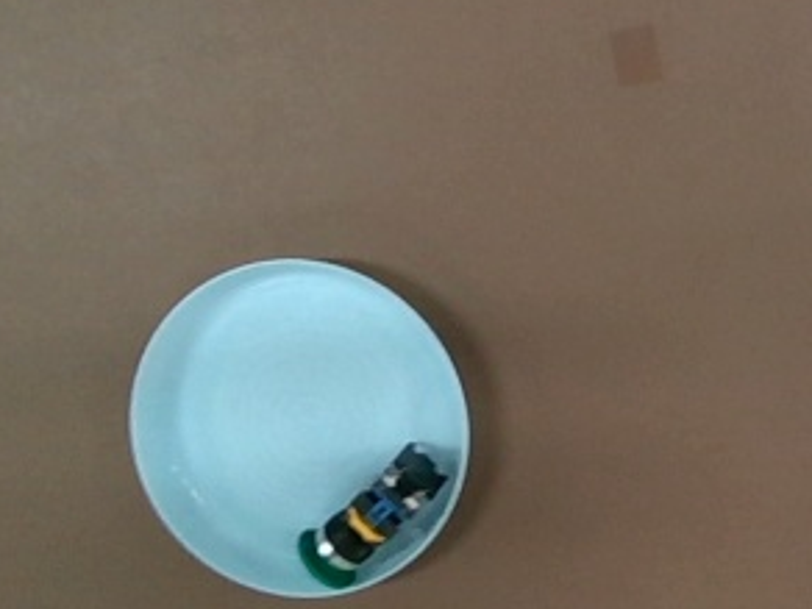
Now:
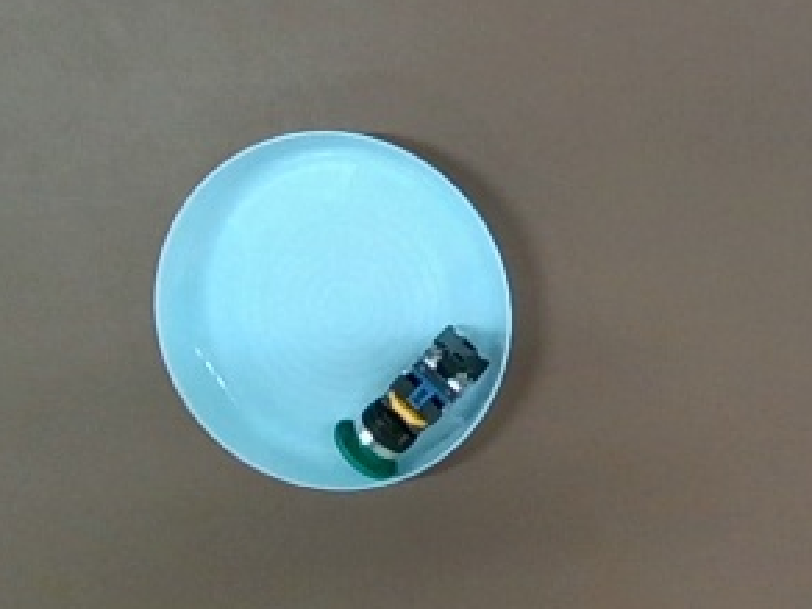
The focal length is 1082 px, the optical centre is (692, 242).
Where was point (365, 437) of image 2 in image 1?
[326, 549]
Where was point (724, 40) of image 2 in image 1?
[675, 183]
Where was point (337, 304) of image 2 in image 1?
[305, 419]
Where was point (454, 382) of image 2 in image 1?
[412, 500]
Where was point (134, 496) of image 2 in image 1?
[105, 594]
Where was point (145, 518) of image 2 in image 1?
out of view
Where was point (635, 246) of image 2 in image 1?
[587, 373]
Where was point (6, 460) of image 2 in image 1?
out of view
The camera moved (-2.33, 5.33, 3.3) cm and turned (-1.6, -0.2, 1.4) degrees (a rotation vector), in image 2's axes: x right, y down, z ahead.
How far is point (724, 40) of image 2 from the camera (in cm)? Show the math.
In image 1: (675, 183)
Lens distortion: small
Without the rotation = (675, 183) rotated by (1.6, 0.2, -1.4) degrees = (677, 153)
Parallax in y = 153 - 40 = 113 px
Pixels from centre = 153 - 242 = -89 px
Depth = (focal length * move down - pixels from centre * move ahead) / parallax = (1082 * 5.33 - (-89) * 3.3) / 113 = (5767.06 - (-293.7)) / 113 = 6060.76 / 113 = 53.6 cm
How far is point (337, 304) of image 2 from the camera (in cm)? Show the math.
In image 1: (305, 419)
Lens distortion: small
Without the rotation = (305, 419) rotated by (1.6, 0.2, -1.4) degrees = (315, 397)
Parallax in y = 397 - 304 = 93 px
Pixels from centre = 397 - 242 = 155 px
Depth = (focal length * move down - pixels from centre * move ahead) / parallax = (1082 * 5.33 - 155 * 3.3) / 93 = (5767.06 - 511.5) / 93 = 5255.56 / 93 = 56.5 cm
